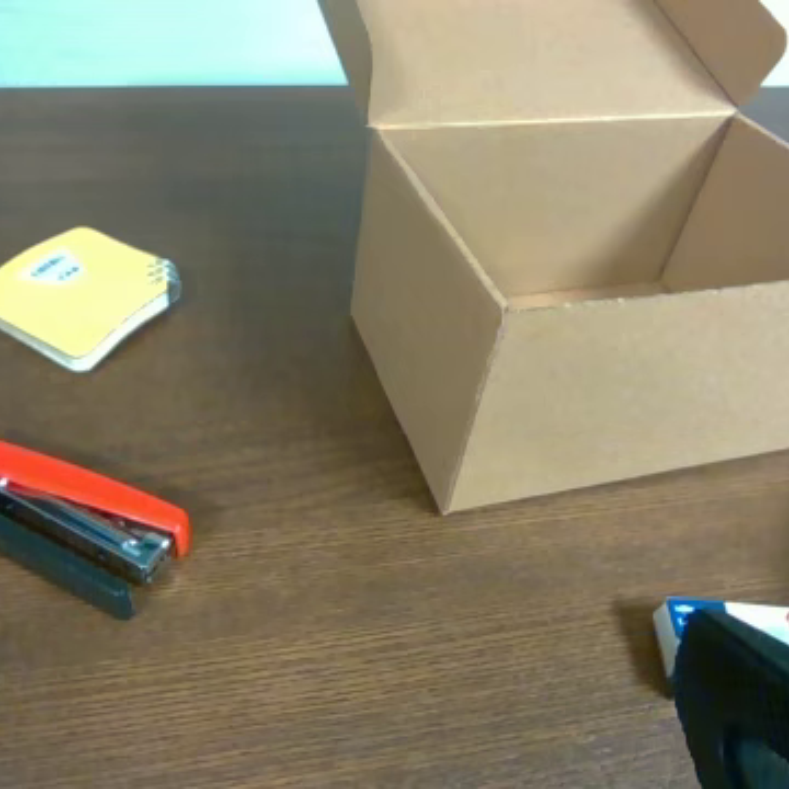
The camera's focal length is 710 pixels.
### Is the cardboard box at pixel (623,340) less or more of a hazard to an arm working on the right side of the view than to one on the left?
more

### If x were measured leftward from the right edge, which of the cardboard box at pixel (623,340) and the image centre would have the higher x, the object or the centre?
the centre

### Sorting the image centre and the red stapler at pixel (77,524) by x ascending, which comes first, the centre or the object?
the object

